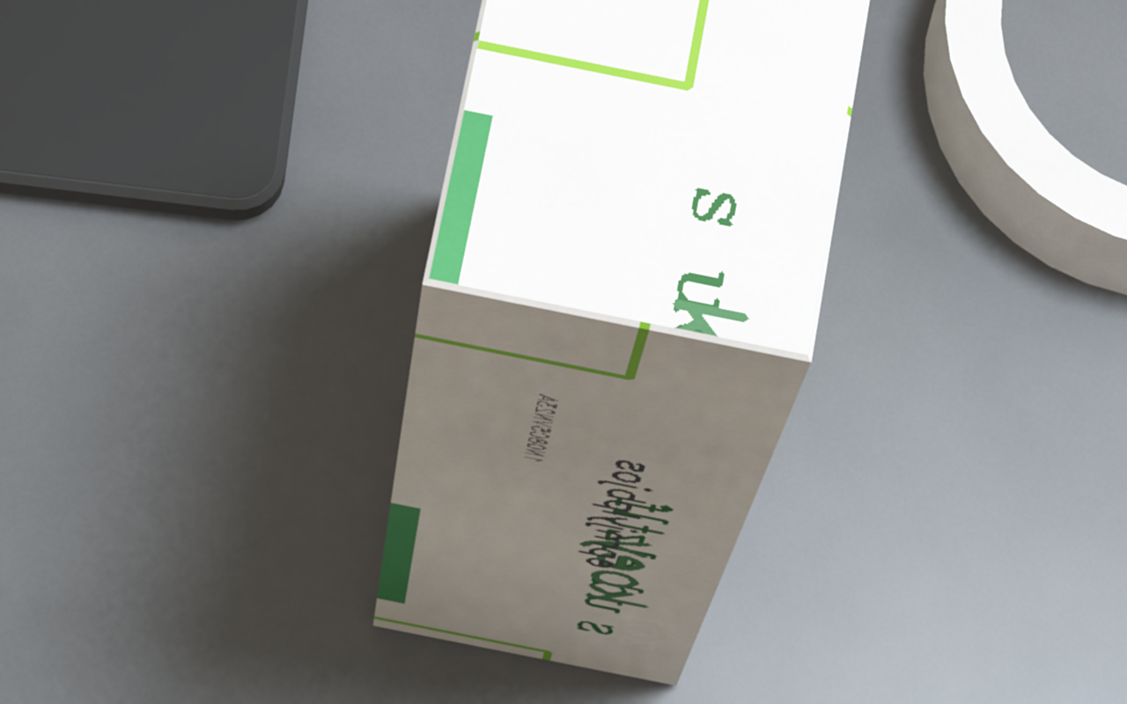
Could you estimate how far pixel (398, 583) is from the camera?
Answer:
26.4 in
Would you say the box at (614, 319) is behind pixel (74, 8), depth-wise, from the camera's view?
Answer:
no
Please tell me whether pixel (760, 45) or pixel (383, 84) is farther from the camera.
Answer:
pixel (383, 84)
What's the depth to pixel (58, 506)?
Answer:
27.5 in
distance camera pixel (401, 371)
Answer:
28.2 in
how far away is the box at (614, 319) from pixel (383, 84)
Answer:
8.2 in
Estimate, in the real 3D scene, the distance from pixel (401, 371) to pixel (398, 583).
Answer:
2.4 in
